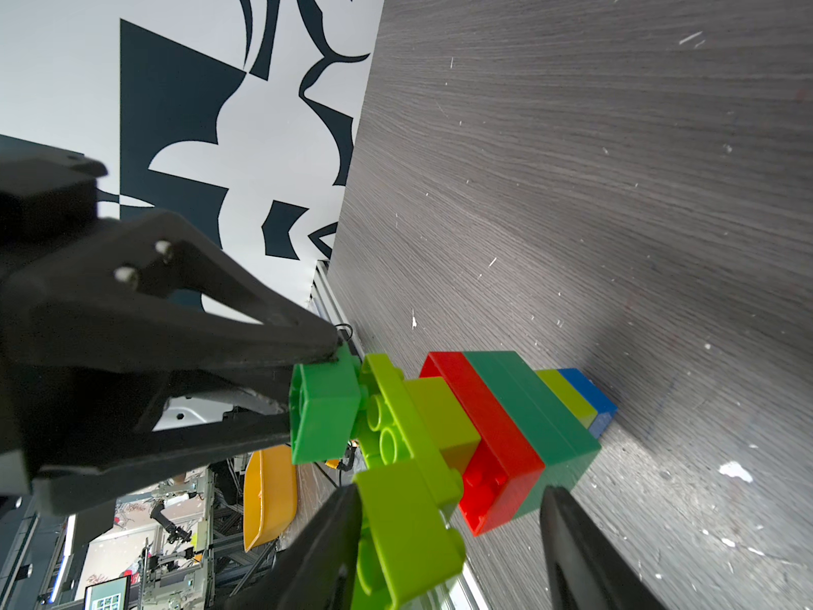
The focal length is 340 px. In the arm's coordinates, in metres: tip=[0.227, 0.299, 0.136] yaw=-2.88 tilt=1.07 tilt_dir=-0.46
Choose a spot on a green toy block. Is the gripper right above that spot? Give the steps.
Green toy block: at (453, 433)
Going straight down, the gripper lands at: (460, 502)
Offset right in the picture ≈ -0.019 m
Offset up in the picture ≈ 0.013 m
Picture right, in the arm's axes = (cos(yaw), sin(yaw)) = (cos(-2.88), sin(-2.88)) = (-0.966, -0.259)
Picture up, in the arm's axes = (-sin(yaw), cos(yaw)) = (0.259, -0.966)
Move = offset right × picture right + offset up × picture up = -0.019 × (-0.966, -0.259) + 0.013 × (0.259, -0.966) = (0.022, -0.008) m
New position = tip + move = (0.227, 0.299) + (0.022, -0.008) = (0.249, 0.291) m
Distance to move = √(0.022² + (-0.008)²) = 0.023 m
Lined up (within 0.02 m)? 0.023 ≥ 0.02, so no
